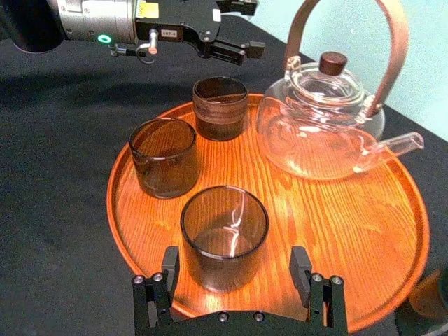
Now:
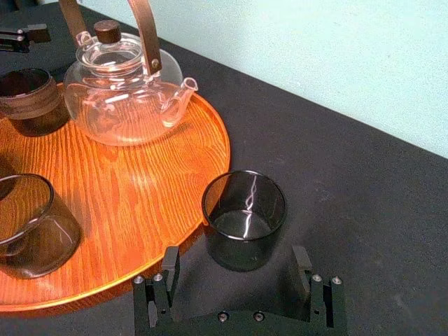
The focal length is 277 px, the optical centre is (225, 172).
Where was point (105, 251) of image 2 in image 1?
[283, 290]
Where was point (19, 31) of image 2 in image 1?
[242, 46]
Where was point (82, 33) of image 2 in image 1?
[296, 58]
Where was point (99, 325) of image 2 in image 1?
out of view
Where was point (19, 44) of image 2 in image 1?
[238, 57]
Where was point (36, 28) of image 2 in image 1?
[257, 45]
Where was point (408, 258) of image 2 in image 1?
out of view
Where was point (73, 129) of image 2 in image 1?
[247, 143]
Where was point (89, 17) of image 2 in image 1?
[257, 34]
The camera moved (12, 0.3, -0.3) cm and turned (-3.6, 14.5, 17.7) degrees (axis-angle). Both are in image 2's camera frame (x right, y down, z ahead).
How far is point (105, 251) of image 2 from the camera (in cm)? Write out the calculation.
Same point in image 1: (283, 290)
Lens distortion: small
With the camera's turn undone = (283, 290) rotated by (3.6, -14.5, -17.7) degrees = (241, 255)
Parallax in x = 241 - 105 = 136 px
Pixels from centre = 241 - 225 = 16 px
Depth = (focal length * move right - pixels from centre * move ahead) / parallax = (277 * 12 - 16 * (-0.3)) / 136 = (3324 - (-4.8)) / 136 = 3328.8 / 136 = 24.5 cm
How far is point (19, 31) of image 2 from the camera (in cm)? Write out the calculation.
Same point in image 1: (242, 46)
Lens distortion: small
With the camera's turn undone = (242, 46) rotated by (3.6, -14.5, -17.7) degrees = (127, 32)
Parallax in x = 127 - 19 = 108 px
Pixels from centre = 127 - 225 = -98 px
Depth = (focal length * move right - pixels from centre * move ahead) / parallax = (277 * 12 - (-98) * (-0.3)) / 108 = (3324 - 29.4) / 108 = 3294.6 / 108 = 30.5 cm
